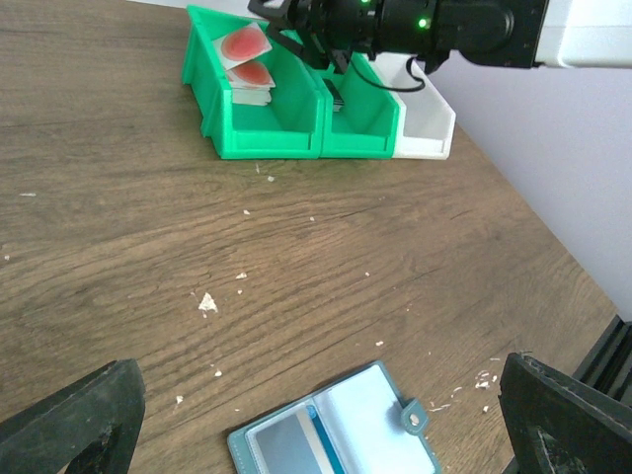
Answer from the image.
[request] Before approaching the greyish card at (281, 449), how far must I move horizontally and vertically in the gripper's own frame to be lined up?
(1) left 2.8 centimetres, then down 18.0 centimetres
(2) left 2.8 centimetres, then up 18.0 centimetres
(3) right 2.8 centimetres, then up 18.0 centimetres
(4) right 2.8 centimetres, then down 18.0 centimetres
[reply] (1)
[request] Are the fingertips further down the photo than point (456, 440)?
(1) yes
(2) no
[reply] (2)
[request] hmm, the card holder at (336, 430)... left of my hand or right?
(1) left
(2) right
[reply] (2)
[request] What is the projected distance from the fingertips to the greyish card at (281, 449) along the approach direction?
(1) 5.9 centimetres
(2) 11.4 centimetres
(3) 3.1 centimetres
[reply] (2)
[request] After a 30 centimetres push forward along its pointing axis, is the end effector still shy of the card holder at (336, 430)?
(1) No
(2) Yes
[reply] (1)
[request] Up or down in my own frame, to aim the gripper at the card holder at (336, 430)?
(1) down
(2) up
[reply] (1)
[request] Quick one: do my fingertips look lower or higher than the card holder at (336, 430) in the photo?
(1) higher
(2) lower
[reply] (1)
